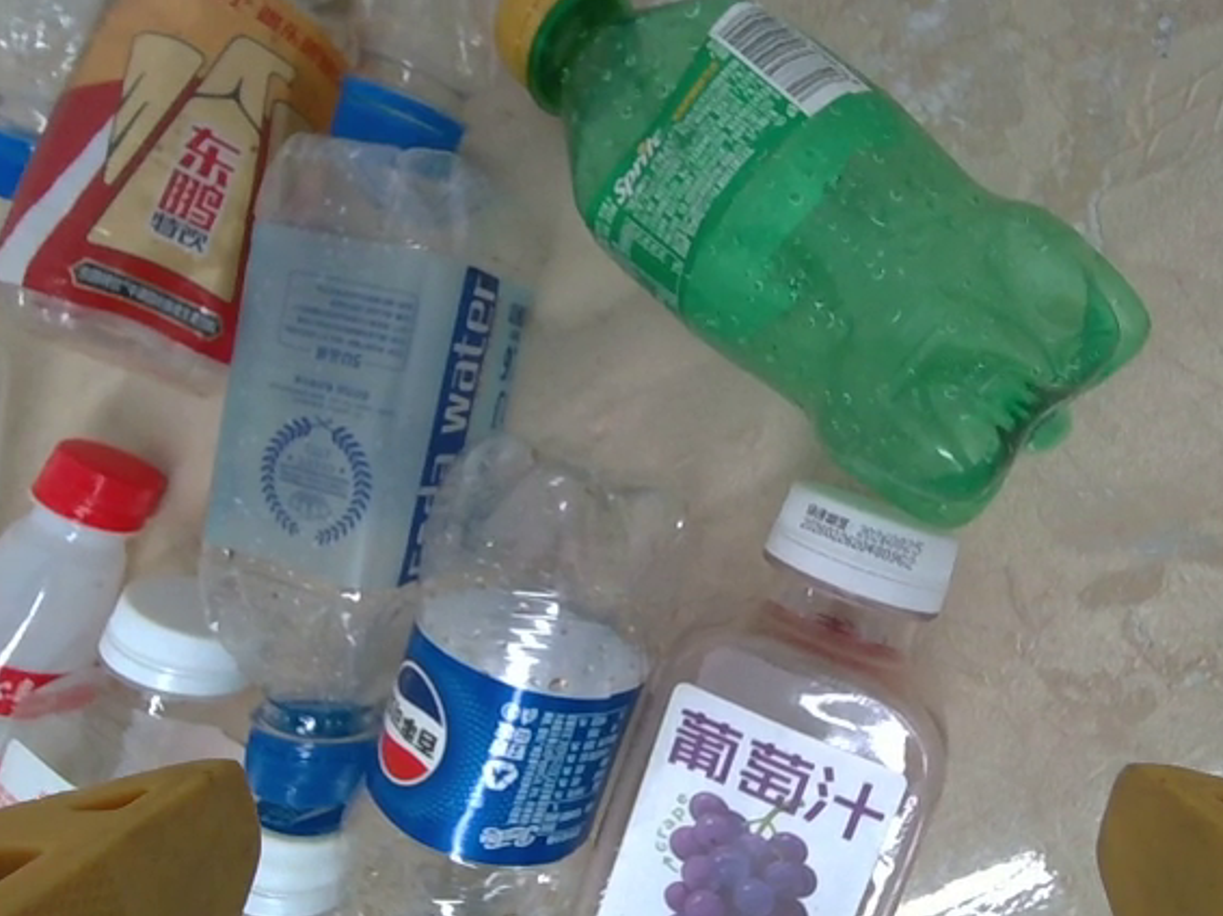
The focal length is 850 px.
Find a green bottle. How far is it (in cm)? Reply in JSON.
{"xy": [852, 243], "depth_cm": 15.2}
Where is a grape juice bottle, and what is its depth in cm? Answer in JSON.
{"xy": [774, 845], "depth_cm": 18.2}
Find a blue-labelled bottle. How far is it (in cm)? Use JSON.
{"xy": [504, 739], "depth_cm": 17.8}
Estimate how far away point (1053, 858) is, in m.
0.21
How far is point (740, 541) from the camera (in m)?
0.22
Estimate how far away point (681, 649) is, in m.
0.19
